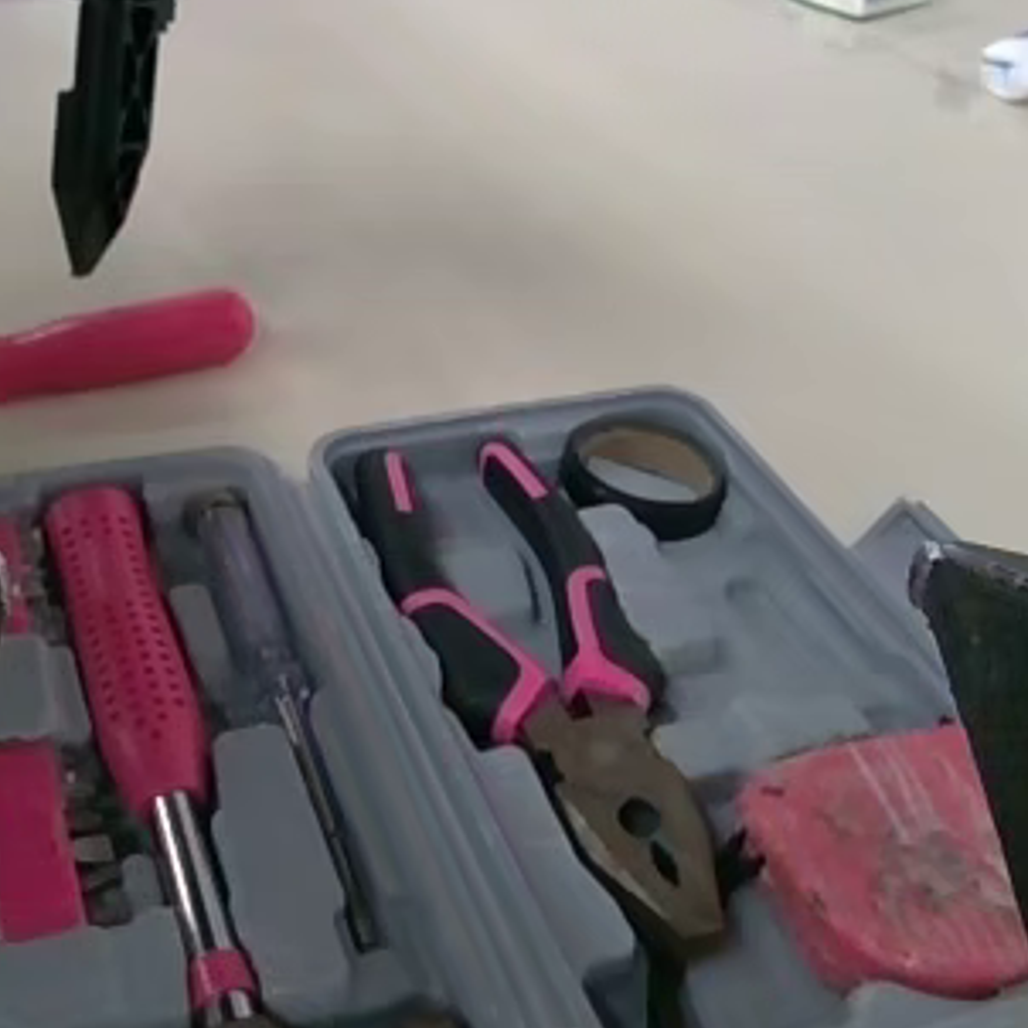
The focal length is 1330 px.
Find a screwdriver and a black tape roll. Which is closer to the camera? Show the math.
Screwdriver: at (165, 338), depth ≈ 40.4 cm
Black tape roll: at (648, 468), depth ≈ 35.3 cm
Depths: 35.3 < 40.4
Closer: black tape roll
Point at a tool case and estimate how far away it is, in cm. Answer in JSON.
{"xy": [791, 645], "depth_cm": 30.4}
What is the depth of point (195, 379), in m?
0.408
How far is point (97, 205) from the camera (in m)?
0.385
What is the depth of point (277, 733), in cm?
27.7
